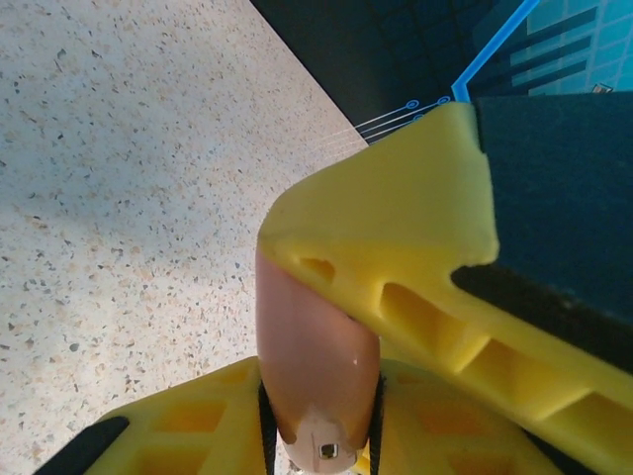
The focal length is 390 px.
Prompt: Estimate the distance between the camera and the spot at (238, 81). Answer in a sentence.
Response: From the viewpoint of this photo, the spot at (238, 81) is 30 cm away.

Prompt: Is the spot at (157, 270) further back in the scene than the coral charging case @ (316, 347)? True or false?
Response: True.

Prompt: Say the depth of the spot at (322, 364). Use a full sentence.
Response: The distance between the camera and the spot at (322, 364) comes out to 6 cm.

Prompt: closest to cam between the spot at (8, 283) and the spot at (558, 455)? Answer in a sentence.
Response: Of the spot at (8, 283) and the spot at (558, 455), the one in front from the camera's view is the spot at (558, 455).

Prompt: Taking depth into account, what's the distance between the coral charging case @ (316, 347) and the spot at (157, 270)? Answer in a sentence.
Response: The straight-line distance between the coral charging case @ (316, 347) and the spot at (157, 270) is 15 cm.

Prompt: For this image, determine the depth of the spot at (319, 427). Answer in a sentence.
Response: The spot at (319, 427) lies at roughly 7 cm from the camera.

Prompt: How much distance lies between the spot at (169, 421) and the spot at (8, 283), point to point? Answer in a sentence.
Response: The distance from the spot at (169, 421) to the spot at (8, 283) is 10 cm.

